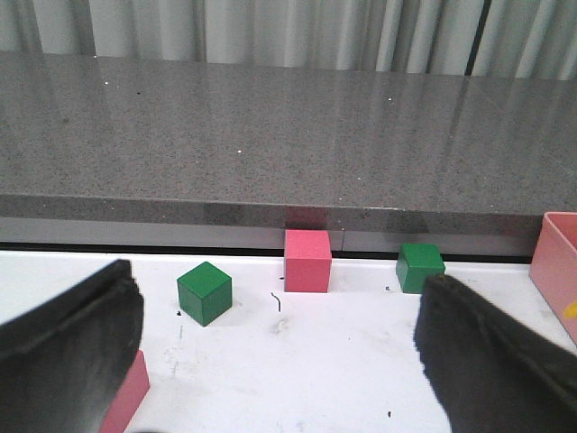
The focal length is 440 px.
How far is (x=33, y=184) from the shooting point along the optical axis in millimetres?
611

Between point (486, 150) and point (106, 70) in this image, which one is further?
point (106, 70)

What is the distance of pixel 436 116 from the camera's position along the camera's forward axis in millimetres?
895

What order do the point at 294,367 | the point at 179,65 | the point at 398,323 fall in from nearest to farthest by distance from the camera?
the point at 294,367 < the point at 398,323 < the point at 179,65

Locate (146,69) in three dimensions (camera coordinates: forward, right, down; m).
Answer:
(1.050, -0.337, -0.301)

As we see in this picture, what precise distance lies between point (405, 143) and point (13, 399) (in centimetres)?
76.7

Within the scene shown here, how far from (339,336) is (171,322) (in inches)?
8.08

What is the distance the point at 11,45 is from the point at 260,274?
0.96 meters

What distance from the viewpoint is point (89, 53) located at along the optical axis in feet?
3.76

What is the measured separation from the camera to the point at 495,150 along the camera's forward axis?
0.78 meters

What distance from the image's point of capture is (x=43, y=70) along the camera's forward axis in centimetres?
99.8

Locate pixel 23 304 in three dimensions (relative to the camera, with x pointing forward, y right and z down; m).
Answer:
(0.557, -0.331, 0.135)

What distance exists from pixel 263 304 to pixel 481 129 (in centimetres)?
55.5

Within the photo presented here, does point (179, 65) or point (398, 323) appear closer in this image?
point (398, 323)

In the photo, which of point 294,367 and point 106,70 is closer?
point 294,367

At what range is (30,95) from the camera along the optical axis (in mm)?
877

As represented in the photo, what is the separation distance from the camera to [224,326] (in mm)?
542

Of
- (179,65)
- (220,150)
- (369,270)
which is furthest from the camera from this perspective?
(179,65)

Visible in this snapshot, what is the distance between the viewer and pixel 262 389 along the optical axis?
474 mm

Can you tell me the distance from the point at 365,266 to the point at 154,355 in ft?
1.01

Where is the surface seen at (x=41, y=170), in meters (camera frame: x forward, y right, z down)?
(0.641, -0.355, -0.037)

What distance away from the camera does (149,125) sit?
30.94 inches

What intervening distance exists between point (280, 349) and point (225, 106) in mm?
523
